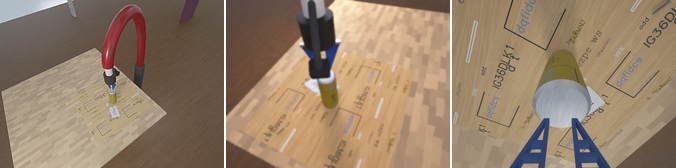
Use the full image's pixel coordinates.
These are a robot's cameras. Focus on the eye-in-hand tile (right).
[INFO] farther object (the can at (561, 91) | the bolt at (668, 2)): the bolt
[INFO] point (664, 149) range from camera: 1444 millimetres
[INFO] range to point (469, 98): 255 millimetres
